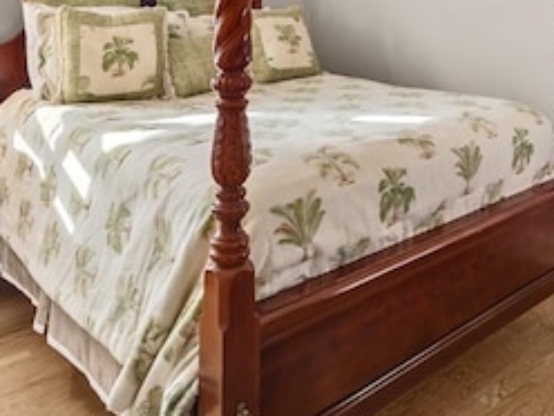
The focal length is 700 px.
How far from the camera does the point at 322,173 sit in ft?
5.59

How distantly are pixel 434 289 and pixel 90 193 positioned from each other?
104cm

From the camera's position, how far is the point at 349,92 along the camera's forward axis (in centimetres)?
293

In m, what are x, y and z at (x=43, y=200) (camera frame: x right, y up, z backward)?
(-0.79, 0.04, -2.50)

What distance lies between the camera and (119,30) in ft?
9.26

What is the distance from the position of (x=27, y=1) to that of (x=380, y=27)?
183 cm

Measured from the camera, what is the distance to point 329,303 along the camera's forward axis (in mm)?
1630

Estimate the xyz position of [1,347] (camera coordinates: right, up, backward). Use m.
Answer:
(-0.97, -0.48, -2.67)

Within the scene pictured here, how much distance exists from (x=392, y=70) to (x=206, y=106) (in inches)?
59.1

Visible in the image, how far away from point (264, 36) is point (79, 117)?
3.89 feet

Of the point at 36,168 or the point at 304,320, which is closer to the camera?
the point at 304,320

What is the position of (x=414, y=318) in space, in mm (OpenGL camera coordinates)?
(384, -300, -1927)

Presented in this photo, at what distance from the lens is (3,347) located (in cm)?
267

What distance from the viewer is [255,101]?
277 cm

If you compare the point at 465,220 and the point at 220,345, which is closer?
the point at 220,345

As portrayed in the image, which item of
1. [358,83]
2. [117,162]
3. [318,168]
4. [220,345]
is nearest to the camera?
[220,345]

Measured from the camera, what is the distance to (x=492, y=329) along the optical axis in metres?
2.21

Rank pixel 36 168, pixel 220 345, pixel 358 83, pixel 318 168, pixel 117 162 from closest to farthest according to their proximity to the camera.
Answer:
pixel 220 345
pixel 318 168
pixel 117 162
pixel 36 168
pixel 358 83

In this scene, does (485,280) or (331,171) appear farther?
(485,280)

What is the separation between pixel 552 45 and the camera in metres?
3.04

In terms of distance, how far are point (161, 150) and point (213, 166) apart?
1.88ft

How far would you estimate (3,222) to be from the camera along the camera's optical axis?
292 cm

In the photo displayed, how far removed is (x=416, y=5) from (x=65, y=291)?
7.85ft
